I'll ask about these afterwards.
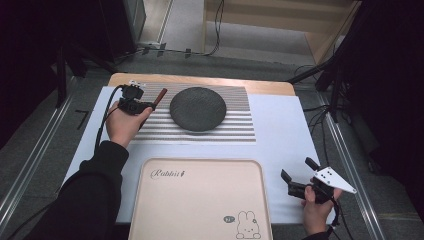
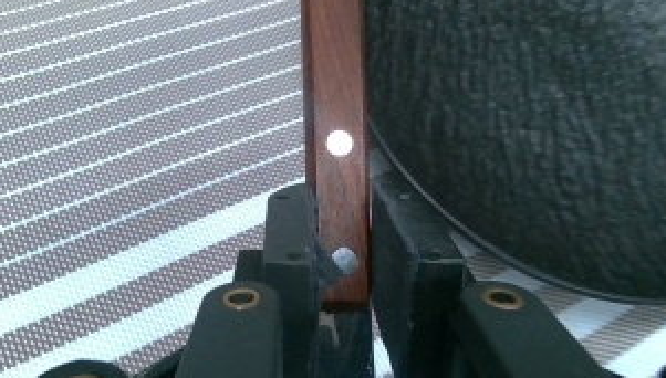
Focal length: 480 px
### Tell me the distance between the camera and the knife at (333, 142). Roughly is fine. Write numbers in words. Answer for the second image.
one hundred seven millimetres

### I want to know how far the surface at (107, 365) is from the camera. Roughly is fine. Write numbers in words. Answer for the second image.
sixty millimetres

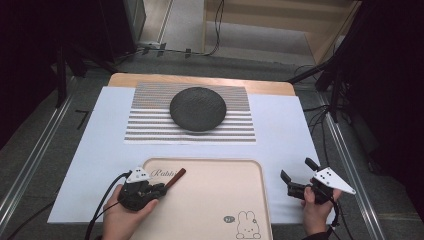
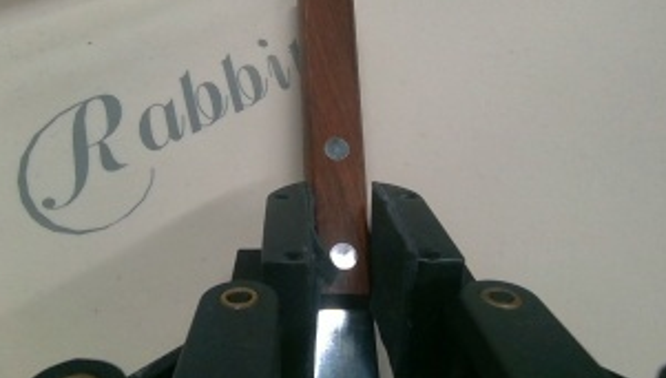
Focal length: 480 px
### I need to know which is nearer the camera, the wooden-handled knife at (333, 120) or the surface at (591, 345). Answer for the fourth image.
the wooden-handled knife at (333, 120)

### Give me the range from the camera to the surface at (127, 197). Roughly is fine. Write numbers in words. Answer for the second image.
one hundred seventy-two millimetres

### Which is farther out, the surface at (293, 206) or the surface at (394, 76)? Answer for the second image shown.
the surface at (394, 76)

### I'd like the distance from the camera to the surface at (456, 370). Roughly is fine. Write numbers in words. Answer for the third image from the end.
seventy-seven millimetres

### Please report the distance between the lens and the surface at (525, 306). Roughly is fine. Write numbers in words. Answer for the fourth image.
seventy-five millimetres

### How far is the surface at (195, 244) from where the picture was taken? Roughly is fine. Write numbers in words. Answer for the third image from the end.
one hundred sixty-nine millimetres

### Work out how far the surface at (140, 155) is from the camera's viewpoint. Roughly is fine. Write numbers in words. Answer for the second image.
one hundred eighty-one millimetres

